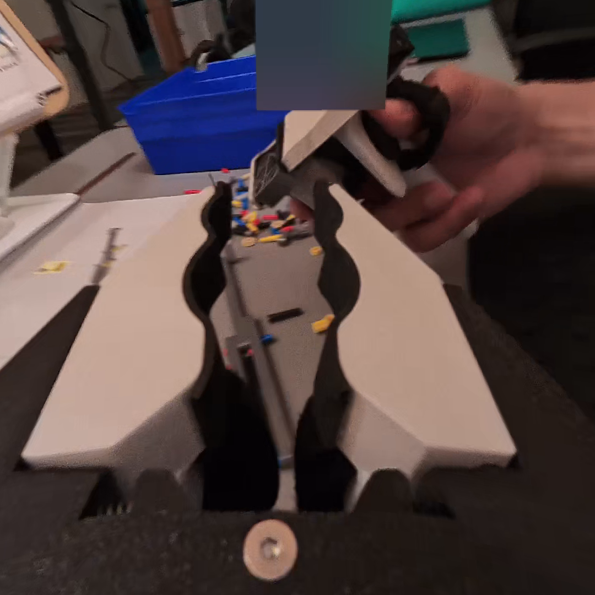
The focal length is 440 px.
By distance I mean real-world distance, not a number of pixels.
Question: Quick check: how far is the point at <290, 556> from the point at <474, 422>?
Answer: approximately 0.034m

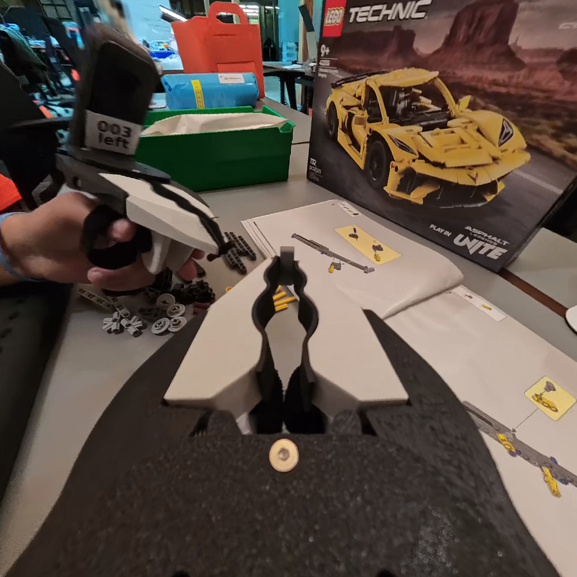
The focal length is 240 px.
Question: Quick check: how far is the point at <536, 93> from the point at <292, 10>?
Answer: approximately 6.387m

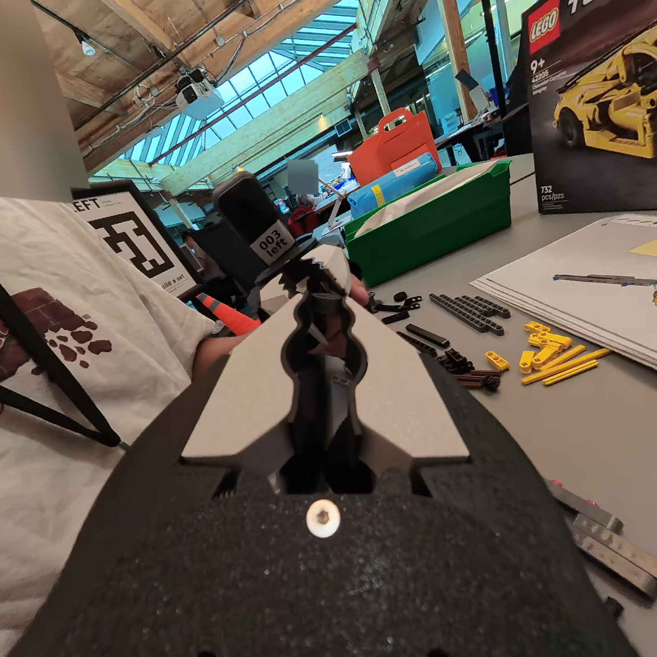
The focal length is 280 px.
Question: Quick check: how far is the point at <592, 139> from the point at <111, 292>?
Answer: approximately 0.594m

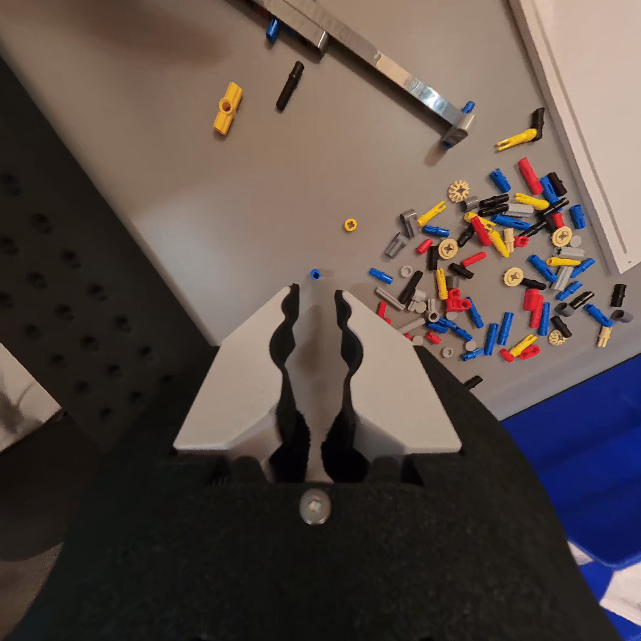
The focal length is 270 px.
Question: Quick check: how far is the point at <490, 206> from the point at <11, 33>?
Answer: approximately 0.279m

